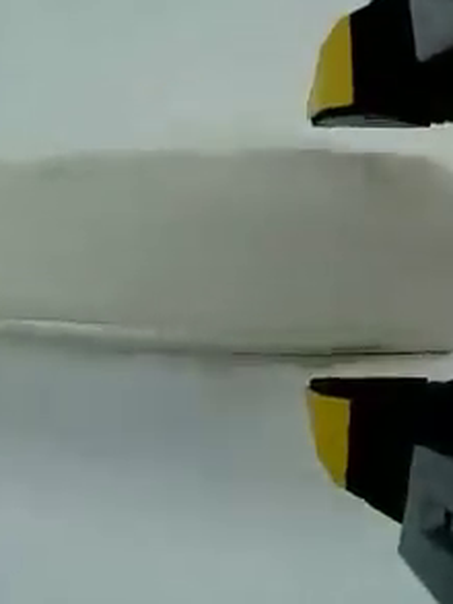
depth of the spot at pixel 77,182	12.2 centimeters
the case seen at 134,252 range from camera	11.8 centimeters
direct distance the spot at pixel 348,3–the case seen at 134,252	14.6 centimeters
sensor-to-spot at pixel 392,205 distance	10.7 centimeters
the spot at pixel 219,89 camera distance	15.1 centimeters
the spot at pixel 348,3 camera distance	15.3 centimeters
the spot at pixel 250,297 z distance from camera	11.4 centimeters
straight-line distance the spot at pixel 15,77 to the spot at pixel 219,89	9.0 centimeters
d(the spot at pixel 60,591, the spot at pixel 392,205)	17.9 centimeters
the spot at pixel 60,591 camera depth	13.9 centimeters
